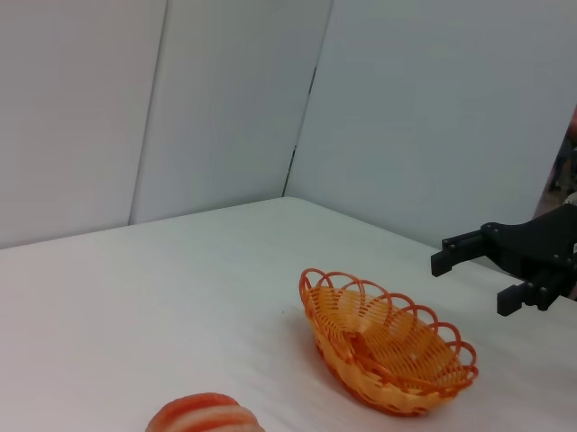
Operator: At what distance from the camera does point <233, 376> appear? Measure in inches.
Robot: 15.3 inches
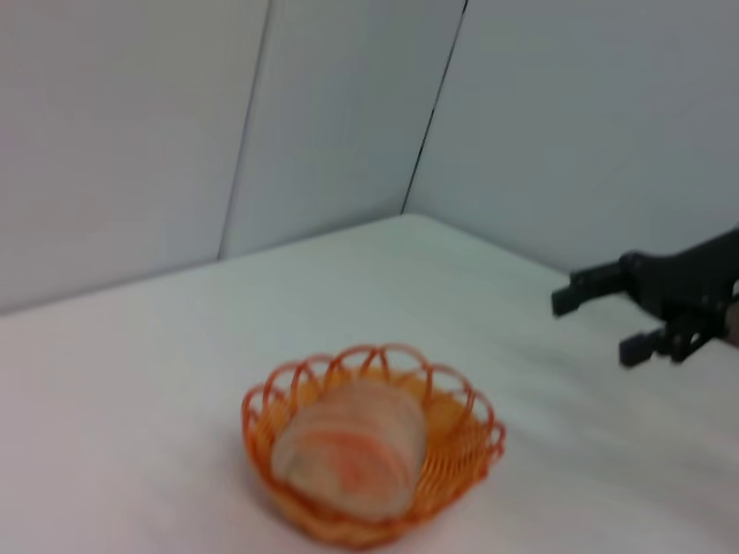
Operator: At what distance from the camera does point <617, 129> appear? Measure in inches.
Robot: 31.7 inches
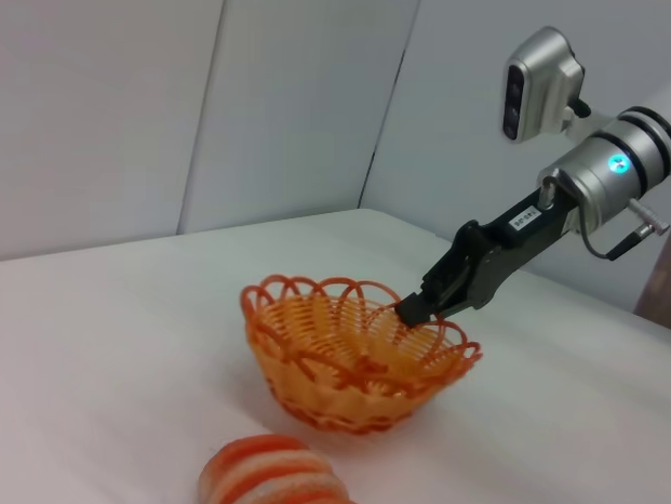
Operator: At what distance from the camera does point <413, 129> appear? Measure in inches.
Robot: 35.8 inches
